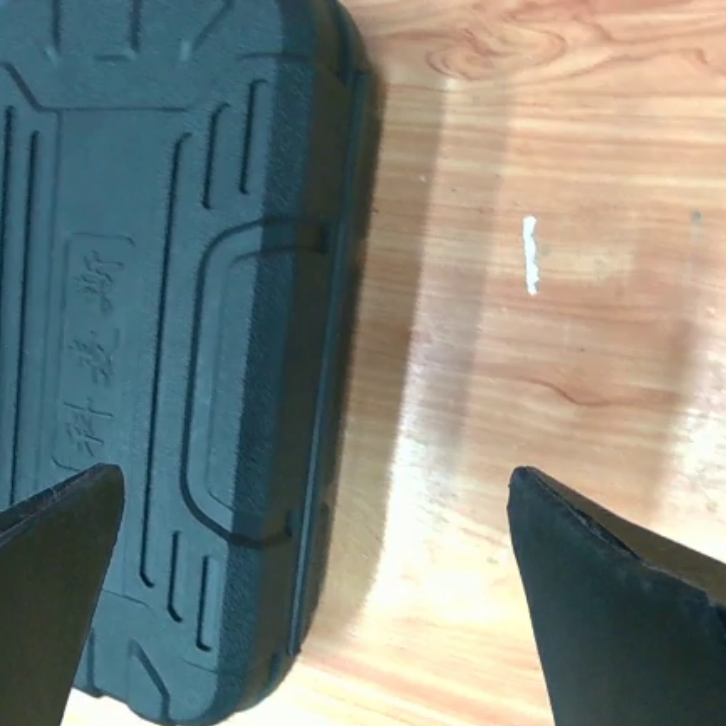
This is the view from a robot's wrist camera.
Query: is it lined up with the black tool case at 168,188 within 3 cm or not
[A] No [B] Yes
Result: A
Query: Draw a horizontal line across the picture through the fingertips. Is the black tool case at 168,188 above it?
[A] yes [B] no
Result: A
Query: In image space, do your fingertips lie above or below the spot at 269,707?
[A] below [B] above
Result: B
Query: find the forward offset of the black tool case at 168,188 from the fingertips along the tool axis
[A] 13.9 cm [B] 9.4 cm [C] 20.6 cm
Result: B
